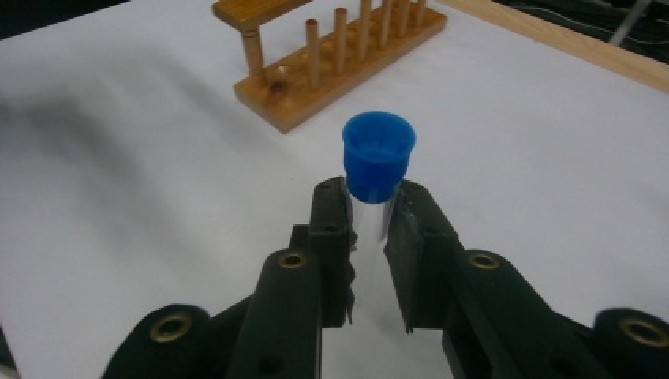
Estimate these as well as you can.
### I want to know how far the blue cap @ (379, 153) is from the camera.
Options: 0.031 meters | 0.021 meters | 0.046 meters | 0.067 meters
0.067 meters

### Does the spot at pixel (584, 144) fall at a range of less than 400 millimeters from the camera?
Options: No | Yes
Yes

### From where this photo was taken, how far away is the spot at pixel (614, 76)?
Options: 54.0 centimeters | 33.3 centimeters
33.3 centimeters

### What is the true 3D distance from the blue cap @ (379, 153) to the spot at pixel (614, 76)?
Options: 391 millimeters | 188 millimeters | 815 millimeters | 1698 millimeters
391 millimeters

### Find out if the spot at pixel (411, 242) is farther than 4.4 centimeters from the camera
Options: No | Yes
Yes

